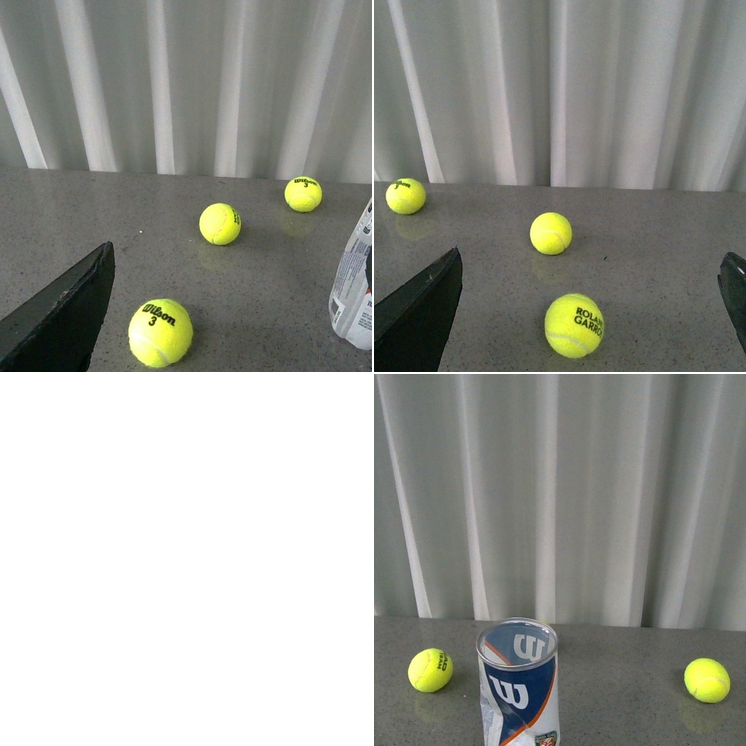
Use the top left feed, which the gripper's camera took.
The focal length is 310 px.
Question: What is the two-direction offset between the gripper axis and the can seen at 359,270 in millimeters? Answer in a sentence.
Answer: Depth aside, aligning with the can seen at 359,270 needs a move of 150 mm right and 166 mm down.

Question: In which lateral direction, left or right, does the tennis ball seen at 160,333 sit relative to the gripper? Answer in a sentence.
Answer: Measured against the claw, the tennis ball seen at 160,333 lies left.

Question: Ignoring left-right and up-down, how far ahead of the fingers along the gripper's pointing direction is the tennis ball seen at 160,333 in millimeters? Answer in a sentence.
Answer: The forward distance from the fingertips along the approach axis to the tennis ball seen at 160,333 is 118 mm.

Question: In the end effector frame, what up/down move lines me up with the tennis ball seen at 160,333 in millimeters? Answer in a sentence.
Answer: Aligning the fingers with the tennis ball seen at 160,333, as seen in the wrist camera, takes a vertical move of 207 mm down.

